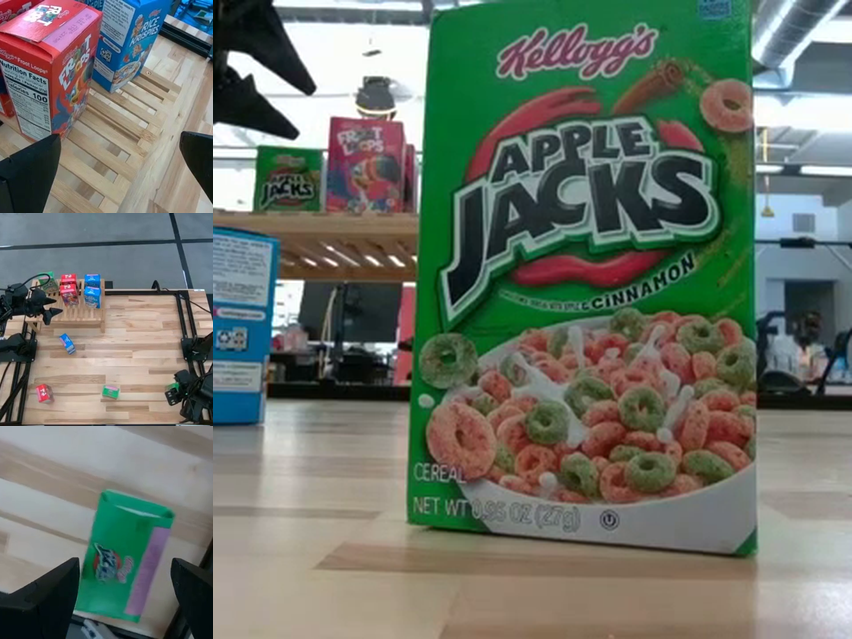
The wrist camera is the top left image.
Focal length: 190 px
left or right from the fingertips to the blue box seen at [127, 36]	Right.
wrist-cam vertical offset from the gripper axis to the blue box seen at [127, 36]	0.057 m up.
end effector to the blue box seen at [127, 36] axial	0.108 m.
